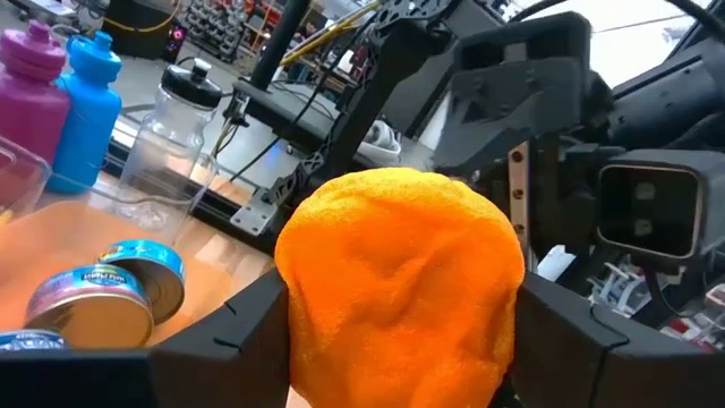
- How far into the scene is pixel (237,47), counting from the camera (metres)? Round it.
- 5.01 m, roughly.
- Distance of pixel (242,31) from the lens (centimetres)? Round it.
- Pixel (242,31) sits about 497 cm away.
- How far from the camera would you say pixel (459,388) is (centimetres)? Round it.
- Around 8 cm.
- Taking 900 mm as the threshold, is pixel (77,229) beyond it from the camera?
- nope
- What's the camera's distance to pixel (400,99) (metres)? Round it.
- Its depth is about 0.80 m.
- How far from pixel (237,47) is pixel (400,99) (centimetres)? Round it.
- Roughly 500 cm in a straight line.
